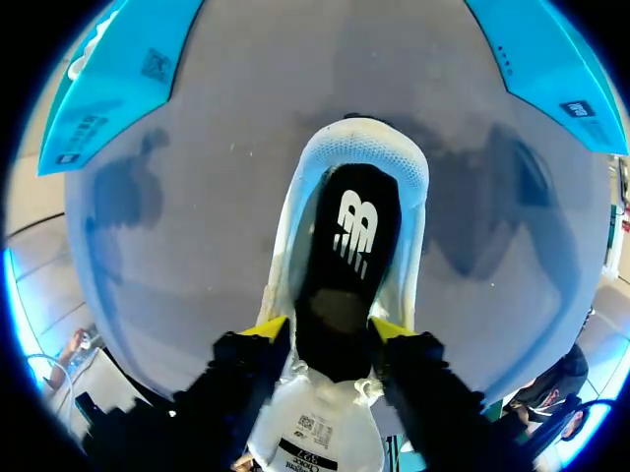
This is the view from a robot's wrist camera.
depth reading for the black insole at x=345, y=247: 142 mm
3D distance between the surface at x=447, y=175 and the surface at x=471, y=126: 66 mm
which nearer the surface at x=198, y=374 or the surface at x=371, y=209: the surface at x=371, y=209
